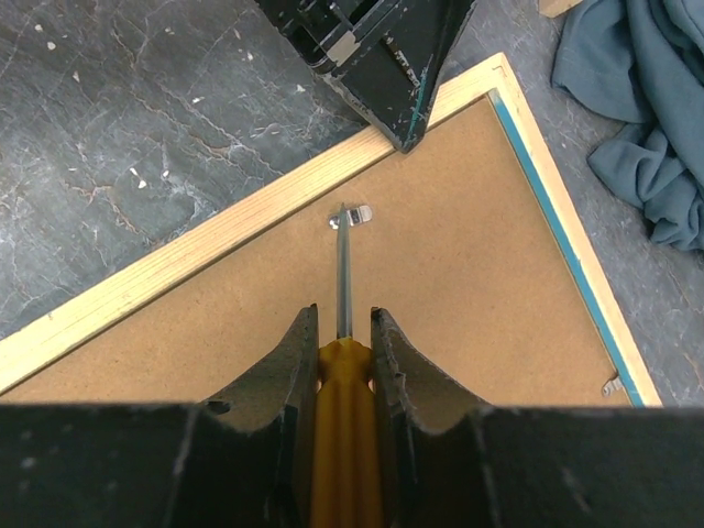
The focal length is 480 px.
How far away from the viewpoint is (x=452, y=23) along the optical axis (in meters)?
0.171

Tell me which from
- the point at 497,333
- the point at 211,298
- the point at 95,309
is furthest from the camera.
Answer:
the point at 497,333

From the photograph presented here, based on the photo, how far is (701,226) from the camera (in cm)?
30.3

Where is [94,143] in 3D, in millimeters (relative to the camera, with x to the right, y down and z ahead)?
(-103, -48, 188)

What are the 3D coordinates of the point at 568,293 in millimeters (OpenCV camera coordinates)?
(127, 17, 277)

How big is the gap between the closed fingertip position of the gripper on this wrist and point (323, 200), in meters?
0.083

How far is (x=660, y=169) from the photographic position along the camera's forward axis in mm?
294

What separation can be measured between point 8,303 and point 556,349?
0.267 metres

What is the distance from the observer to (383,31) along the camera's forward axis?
146 millimetres

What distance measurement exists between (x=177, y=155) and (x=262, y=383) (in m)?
0.144

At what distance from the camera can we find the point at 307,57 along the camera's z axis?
149 mm

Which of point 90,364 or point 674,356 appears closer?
point 90,364

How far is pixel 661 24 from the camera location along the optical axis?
27.9cm

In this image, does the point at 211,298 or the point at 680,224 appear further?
the point at 680,224

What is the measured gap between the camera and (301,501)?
0.072 meters

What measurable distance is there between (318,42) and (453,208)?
132mm

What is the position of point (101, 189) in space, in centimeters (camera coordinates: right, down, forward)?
(-10.0, -3.0, 18.9)

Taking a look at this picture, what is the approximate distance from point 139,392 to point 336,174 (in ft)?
0.397

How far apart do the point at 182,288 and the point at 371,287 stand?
0.278 ft

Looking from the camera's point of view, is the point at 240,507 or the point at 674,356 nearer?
the point at 240,507

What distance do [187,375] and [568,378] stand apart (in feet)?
0.695

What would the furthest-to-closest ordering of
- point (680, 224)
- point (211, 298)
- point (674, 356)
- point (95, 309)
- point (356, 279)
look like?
point (674, 356) → point (680, 224) → point (356, 279) → point (211, 298) → point (95, 309)

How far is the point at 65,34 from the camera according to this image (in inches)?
7.26

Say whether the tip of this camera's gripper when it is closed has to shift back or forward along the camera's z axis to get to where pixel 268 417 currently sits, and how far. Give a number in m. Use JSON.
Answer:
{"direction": "back", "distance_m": 0.083}

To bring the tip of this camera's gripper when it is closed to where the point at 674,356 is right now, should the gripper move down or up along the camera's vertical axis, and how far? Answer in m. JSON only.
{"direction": "down", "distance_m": 0.049}

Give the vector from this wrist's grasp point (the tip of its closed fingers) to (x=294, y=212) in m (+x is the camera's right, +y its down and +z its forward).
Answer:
(-0.024, -0.040, 0.061)

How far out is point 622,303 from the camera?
0.312 m
